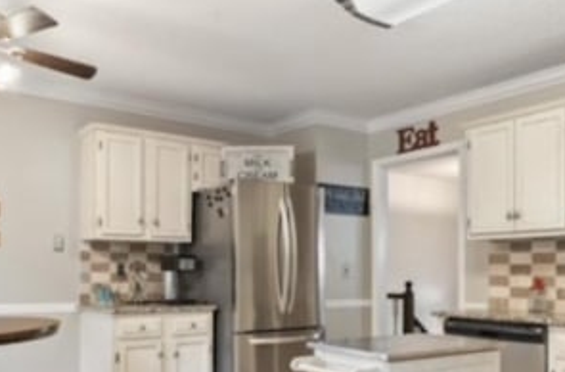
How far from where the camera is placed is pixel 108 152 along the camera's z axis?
4.04 meters

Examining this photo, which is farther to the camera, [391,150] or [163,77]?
[391,150]

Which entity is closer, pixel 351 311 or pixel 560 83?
pixel 560 83

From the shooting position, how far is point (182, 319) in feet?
13.0

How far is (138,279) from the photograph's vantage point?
4.33m

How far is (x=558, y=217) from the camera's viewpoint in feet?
11.8

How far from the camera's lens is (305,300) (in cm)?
435

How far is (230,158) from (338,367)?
2.80 m

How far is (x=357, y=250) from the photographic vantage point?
16.6 feet

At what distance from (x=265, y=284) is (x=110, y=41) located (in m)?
1.93

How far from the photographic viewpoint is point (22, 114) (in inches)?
156

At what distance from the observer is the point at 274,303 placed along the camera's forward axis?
417 centimetres

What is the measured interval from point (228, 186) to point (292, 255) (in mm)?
698

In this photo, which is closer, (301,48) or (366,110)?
(301,48)

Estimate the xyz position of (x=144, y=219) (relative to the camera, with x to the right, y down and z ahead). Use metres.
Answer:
(-1.02, 0.25, 4.14)

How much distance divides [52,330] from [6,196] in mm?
1800

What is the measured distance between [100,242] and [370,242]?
2.33 m

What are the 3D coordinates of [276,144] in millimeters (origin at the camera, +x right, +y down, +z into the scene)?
(-76, -351, 5373)

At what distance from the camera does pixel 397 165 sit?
5112 millimetres

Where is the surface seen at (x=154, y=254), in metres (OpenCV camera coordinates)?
(-1.03, 0.55, 4.45)

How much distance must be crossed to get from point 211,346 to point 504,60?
8.87 ft
